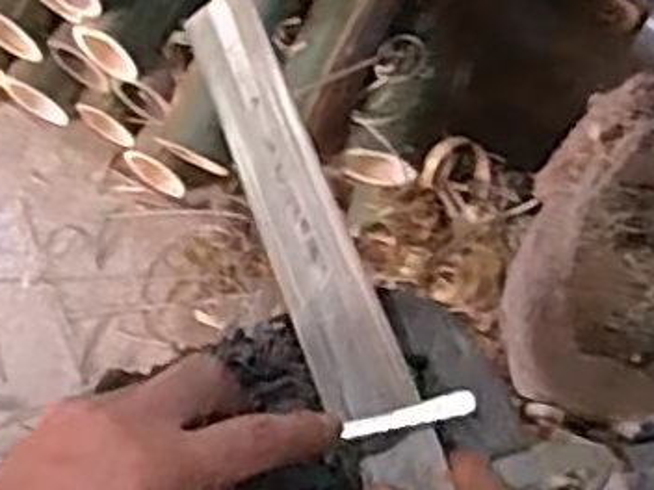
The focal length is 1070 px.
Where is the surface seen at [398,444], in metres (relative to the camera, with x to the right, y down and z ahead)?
(0.028, 0.080, 0.441)

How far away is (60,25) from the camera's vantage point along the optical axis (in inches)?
37.32

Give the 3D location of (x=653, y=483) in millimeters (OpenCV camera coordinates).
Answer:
(280, 204, 958)

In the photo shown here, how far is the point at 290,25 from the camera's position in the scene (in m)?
0.919

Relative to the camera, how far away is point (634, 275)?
67.8 cm

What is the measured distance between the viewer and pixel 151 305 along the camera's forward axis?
0.993m

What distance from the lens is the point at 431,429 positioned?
43.5cm

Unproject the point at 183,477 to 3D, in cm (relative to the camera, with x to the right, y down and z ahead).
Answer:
(-5.2, 8.4, 39.2)

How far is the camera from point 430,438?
436 millimetres

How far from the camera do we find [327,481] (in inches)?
17.47

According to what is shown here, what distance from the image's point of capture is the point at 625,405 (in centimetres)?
87.4

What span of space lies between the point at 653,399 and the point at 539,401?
8.8 centimetres

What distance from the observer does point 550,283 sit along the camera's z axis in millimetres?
781

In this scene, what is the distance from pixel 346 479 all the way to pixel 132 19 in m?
0.541

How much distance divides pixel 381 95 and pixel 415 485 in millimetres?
543

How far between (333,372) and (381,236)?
0.495m

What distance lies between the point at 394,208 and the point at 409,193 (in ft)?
0.061
